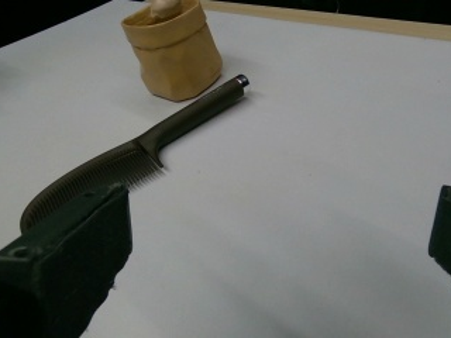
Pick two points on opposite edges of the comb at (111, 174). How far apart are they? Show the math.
Real span ≈ 20.5 cm
Edge pixels: (20, 226), (239, 101)
Span in the image = √((239 − 20)² + (226 − 101)²) = 252 px
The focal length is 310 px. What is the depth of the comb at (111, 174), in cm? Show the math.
Distance = focal length × real span ÷ span in the image = 310 × 20.5 ÷ 252 = 25.2 cm
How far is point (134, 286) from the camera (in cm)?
17.6
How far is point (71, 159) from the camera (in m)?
0.272
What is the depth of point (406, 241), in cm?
16.9
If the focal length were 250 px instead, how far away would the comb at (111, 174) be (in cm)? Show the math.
Distance = focal length × real span ÷ span in the image = 250 × 20.5 ÷ 252 = 20.3 cm
